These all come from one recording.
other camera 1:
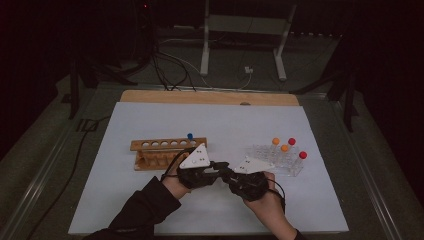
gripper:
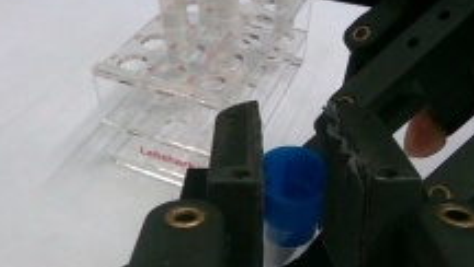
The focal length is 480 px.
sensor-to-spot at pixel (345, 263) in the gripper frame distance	8.0 centimetres
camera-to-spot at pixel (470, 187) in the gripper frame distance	9.8 centimetres
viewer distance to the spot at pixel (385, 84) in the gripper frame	12.6 centimetres
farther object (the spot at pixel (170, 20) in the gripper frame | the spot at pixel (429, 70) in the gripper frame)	the spot at pixel (170, 20) in the gripper frame
